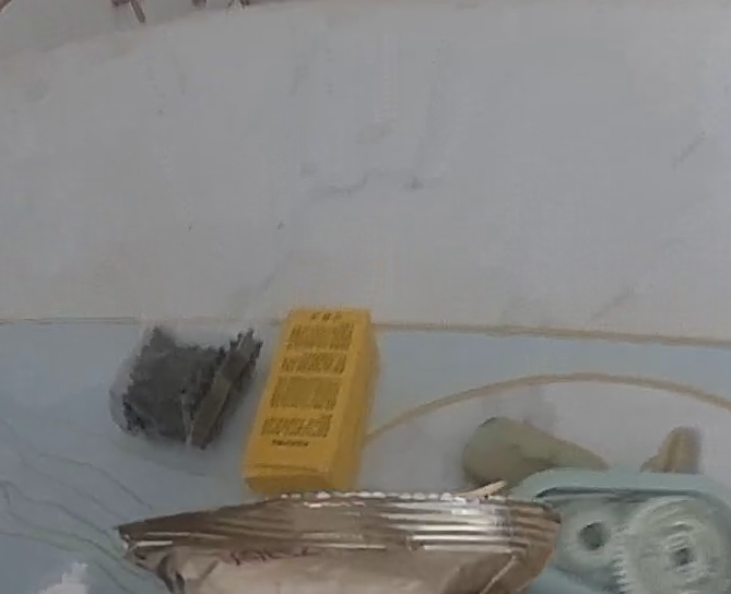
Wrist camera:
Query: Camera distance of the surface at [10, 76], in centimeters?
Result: ~63.1 cm
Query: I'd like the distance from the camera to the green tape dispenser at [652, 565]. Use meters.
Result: ~0.221 m
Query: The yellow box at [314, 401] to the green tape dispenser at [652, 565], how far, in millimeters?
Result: ~126 mm
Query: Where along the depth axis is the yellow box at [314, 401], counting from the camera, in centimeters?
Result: ~27.9 cm
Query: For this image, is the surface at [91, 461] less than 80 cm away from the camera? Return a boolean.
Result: true
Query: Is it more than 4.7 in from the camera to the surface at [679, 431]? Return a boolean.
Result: true
